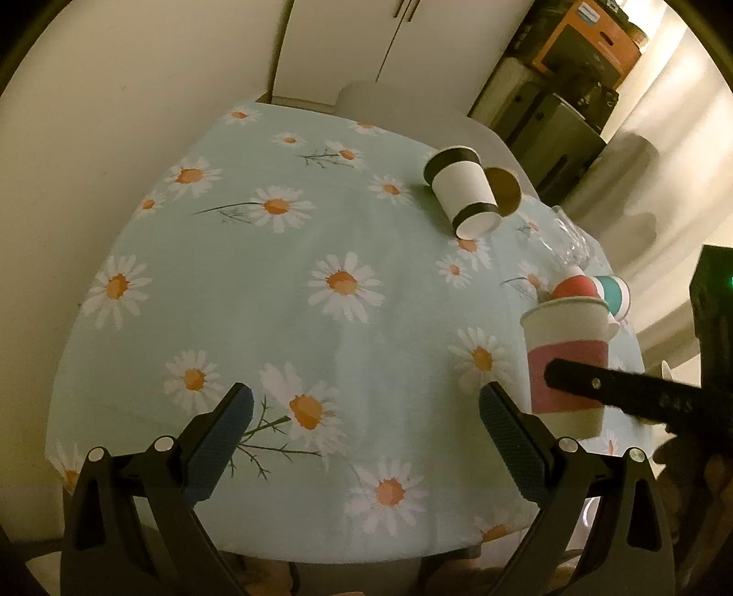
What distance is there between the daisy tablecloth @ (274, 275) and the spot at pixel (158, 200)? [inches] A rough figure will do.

I'd say 6 in.

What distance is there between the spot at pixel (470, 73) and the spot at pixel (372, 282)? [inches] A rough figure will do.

I'd say 56 in.

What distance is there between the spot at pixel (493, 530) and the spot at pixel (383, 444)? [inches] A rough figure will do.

I'd say 5 in.

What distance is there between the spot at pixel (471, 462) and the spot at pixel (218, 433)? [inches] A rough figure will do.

I'd say 7 in.

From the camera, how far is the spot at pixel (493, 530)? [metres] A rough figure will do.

The spot at pixel (493, 530) sits about 0.15 m away.

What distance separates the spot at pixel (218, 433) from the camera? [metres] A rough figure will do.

Around 0.08 m.

